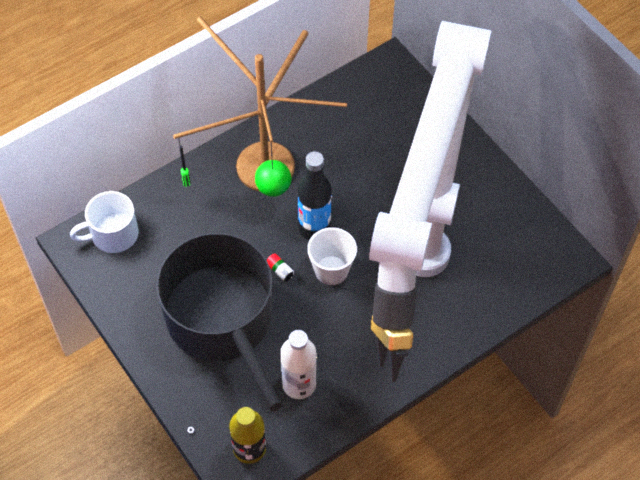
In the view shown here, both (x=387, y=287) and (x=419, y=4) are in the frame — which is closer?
(x=387, y=287)

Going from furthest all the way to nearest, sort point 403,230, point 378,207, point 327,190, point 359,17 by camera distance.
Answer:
point 359,17, point 378,207, point 327,190, point 403,230

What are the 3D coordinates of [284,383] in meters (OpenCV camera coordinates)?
(-0.061, 0.247, 2.121)

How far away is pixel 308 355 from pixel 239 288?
0.28 m

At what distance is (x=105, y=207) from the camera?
7.570ft

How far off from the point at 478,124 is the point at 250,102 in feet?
1.65

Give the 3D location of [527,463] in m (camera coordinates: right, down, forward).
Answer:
(0.479, 0.516, 2.841)

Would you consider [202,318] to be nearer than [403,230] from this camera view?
No

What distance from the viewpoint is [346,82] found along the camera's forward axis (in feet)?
8.19

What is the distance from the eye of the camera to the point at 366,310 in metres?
2.23

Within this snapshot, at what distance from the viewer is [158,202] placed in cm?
234.9

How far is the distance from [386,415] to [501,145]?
61.1cm

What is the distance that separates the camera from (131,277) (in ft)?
7.44

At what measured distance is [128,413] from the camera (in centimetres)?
289.9

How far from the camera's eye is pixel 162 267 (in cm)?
214.8

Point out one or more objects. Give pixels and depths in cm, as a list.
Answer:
- battery [280,267]: 224.9 cm
- mug [109,223]: 232.0 cm

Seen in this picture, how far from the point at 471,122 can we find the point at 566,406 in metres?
0.83

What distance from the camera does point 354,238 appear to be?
231.1 centimetres
